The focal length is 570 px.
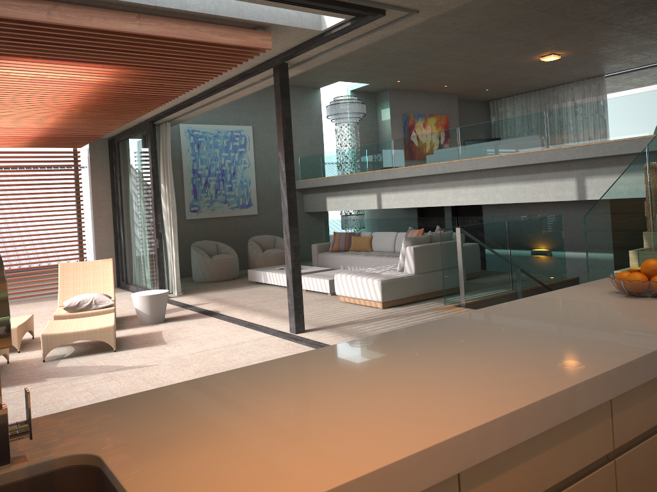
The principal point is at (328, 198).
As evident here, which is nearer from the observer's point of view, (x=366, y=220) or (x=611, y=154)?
(x=611, y=154)

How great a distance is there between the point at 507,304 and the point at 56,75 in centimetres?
470

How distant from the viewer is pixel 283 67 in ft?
20.2

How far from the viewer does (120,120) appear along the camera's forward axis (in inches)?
319

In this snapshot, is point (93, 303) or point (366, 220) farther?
point (366, 220)

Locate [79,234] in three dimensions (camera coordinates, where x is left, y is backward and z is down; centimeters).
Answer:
(481, -1096, 70)

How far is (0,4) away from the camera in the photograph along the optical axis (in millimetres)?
3728

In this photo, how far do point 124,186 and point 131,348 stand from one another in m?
5.15

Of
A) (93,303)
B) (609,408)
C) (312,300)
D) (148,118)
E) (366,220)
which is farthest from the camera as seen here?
(366,220)

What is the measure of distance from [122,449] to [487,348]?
1120mm

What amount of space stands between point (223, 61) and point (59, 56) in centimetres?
138

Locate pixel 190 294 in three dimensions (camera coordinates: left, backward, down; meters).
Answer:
(2.32, -9.57, 1.62)

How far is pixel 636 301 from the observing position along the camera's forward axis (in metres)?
2.37

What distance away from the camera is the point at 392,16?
4.86 meters

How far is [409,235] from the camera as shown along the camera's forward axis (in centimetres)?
979

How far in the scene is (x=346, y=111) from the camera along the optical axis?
45.3ft

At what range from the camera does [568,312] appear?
7.37ft

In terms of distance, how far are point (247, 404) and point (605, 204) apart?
16.5 ft

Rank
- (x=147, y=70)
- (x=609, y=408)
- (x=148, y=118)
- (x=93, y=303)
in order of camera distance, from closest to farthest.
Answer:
(x=609, y=408), (x=147, y=70), (x=93, y=303), (x=148, y=118)

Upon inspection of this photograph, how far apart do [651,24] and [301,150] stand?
25.4ft

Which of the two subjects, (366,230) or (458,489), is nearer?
(458,489)

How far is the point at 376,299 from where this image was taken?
7.18 m

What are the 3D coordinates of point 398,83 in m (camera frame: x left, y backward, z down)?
(-1.76, -14.37, -2.92)
